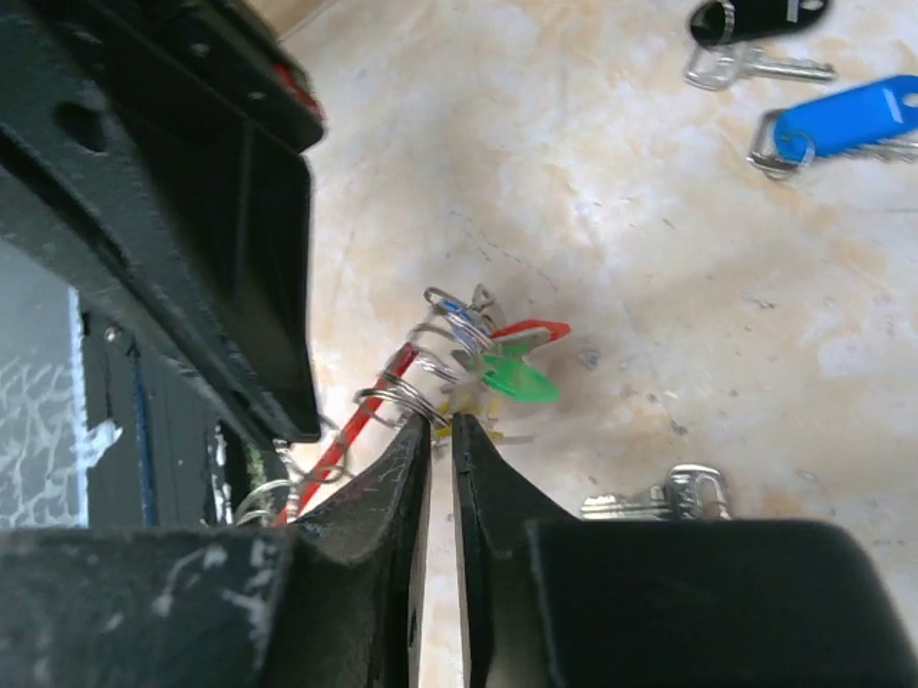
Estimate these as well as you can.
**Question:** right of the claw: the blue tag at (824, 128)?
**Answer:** yes

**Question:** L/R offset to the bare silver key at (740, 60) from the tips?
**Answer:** 11.4 cm to the right

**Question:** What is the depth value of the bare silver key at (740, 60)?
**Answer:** approximately 21.7 cm

